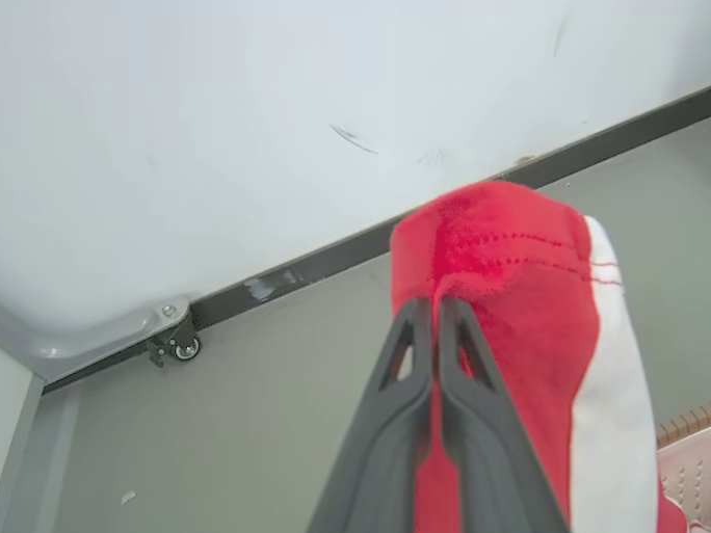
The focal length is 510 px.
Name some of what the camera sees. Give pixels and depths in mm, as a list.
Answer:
- dark baseboard [610,137]: 665 mm

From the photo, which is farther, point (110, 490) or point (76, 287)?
point (76, 287)

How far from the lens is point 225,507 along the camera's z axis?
0.56 m

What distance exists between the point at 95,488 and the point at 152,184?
1.235 ft

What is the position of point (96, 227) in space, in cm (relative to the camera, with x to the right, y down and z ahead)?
(-31.3, -4.8, 67.4)

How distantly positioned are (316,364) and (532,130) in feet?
1.37

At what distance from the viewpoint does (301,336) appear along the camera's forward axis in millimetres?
690

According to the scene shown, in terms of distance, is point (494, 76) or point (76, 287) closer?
point (494, 76)

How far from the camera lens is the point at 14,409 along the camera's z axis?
66.9 cm

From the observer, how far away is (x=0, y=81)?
0.56 meters

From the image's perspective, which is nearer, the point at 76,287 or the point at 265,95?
the point at 265,95

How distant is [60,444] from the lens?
2.367 feet

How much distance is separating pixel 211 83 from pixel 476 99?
1.000ft

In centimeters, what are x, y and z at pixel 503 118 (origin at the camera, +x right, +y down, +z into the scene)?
(19.1, -19.2, 63.6)

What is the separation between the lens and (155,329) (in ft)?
2.34

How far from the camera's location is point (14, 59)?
549mm

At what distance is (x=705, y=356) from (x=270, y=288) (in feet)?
1.84

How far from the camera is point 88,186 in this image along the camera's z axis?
2.105 ft
